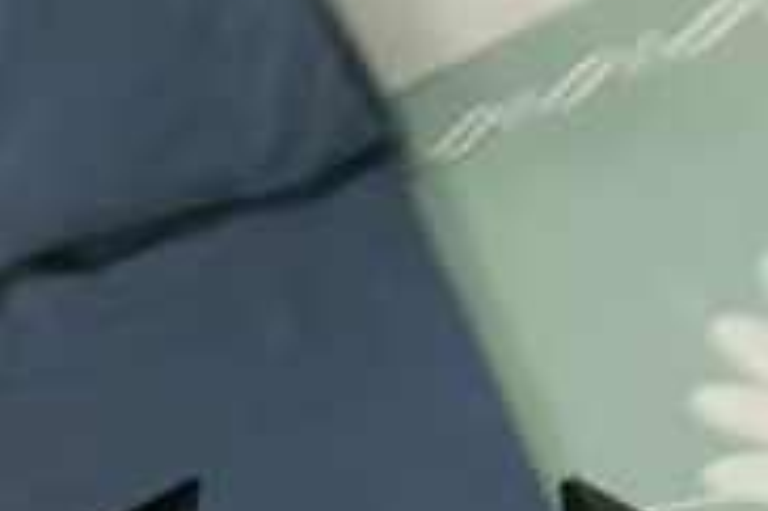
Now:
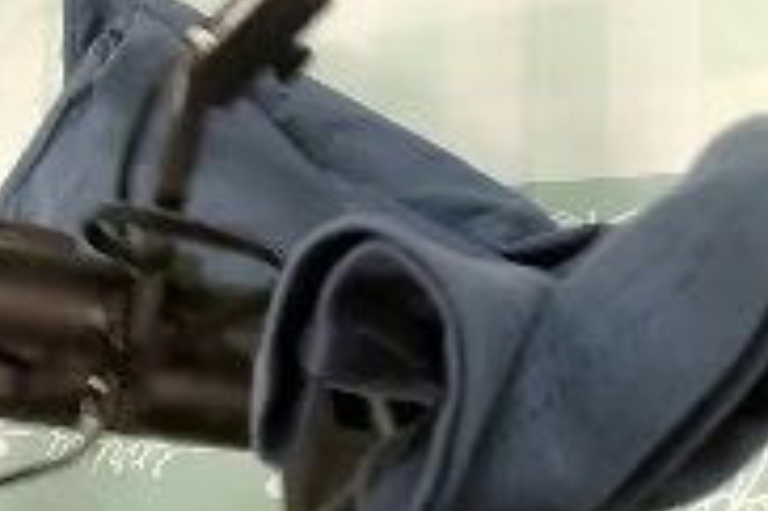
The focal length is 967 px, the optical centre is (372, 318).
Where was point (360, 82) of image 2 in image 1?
out of view
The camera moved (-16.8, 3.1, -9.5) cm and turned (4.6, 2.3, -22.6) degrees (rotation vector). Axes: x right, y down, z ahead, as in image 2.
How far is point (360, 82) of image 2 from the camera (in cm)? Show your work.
Same point in image 1: out of view, so can't triangulate
Depth ≈ 48.6 cm
